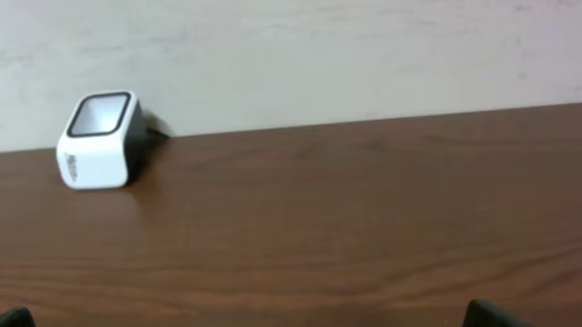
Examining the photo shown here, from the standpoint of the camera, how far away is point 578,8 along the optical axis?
0.542 meters

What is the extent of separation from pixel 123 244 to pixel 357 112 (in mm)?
358

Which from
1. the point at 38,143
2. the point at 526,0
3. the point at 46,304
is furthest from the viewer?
the point at 38,143

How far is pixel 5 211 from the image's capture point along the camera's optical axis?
0.466 meters

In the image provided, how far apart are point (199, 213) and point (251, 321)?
15.9 cm

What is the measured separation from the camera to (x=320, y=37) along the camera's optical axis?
553 mm

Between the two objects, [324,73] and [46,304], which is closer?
[46,304]

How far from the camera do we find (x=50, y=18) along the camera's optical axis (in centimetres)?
53.9

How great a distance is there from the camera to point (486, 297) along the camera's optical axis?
0.311m

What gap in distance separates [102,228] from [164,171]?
0.124 m

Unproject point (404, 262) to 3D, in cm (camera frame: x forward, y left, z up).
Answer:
(34.8, -9.0, -8.0)

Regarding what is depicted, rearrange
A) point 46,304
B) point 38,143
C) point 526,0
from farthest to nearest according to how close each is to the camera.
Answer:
point 38,143, point 526,0, point 46,304

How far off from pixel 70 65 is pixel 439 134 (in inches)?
19.65

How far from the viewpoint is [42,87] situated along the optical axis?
58.2 cm

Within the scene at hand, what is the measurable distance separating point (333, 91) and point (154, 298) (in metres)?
0.370

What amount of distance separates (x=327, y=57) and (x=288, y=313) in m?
0.359

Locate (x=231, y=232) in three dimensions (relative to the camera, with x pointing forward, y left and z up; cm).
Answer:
(39.9, 5.8, -6.6)

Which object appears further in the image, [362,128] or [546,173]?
[362,128]

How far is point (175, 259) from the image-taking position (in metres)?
0.369

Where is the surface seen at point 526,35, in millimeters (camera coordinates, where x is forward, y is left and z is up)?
(556, -283, 154)

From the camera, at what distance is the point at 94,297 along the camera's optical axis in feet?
1.089

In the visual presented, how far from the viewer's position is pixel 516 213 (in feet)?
1.298
